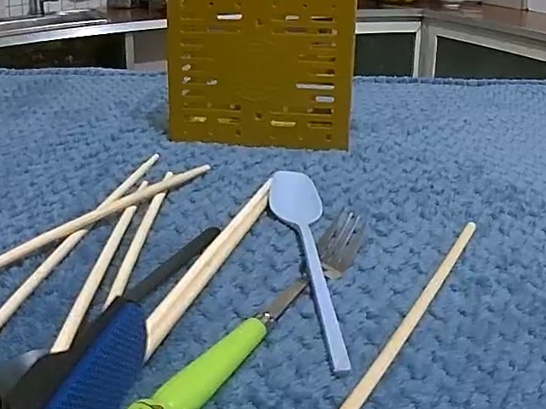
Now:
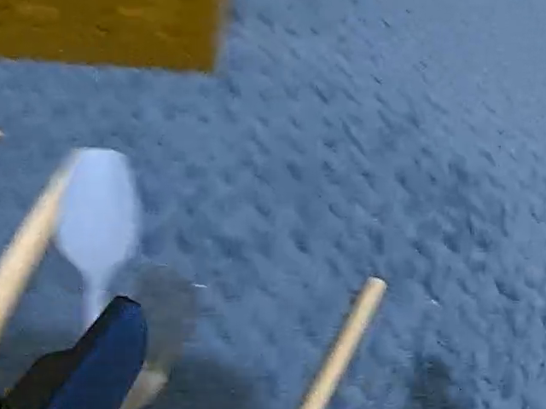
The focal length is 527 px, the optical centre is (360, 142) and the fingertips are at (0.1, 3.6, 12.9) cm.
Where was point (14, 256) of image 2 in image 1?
[237, 218]
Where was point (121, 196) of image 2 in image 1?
[310, 191]
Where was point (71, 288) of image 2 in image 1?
[282, 232]
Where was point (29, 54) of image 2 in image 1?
[213, 137]
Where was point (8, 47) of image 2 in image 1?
[198, 131]
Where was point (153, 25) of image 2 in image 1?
[306, 119]
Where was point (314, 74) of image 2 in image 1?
[412, 152]
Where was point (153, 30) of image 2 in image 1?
[306, 122]
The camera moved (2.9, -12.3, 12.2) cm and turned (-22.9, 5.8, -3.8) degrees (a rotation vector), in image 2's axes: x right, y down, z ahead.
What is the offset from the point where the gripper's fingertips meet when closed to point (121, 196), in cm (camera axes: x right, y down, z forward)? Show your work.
Match in image 1: (310, 191)
Lens distortion: noticeable, but triangulation still works here
With the camera's turn undone = (310, 191) rotated by (22.9, -5.8, 3.8) degrees = (255, -32)
Disparity in y = -32 − 196 = -228 px
Pixels from centre = -32 − 142 = -174 px
Depth = (focal length × move down − pixels from centre × move ahead) / disparity = (527 × (-12.3) − (-174) × 12.2) / (-228) = (-6482.1 − (-2122.8)) / (-228) = -4359.3 / (-228) = 19.1 cm
Right of the camera ≈ -9.4 cm
Down from the camera ≈ 2.1 cm
From the fingertips = (right, down, depth) − fingertips = (-9.4, 2.1, 19.1) − (0.1, 3.6, 12.9) = (-9.5, -1.5, 6.2) cm
Between the fingers? no
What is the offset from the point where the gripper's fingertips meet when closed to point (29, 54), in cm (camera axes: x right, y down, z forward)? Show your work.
Match in image 1: (213, 137)
Lens distortion: too large to triangulate
Depth by eye ≈ 24.8 cm
Right of the camera ≈ -18.4 cm
Down from the camera ≈ -4.9 cm
From the fingertips = (right, down, depth) − fingertips = (-18.4, -4.9, 24.8) − (0.1, 3.6, 12.9) = (-18.5, -8.5, 11.9) cm
Between the fingers? no
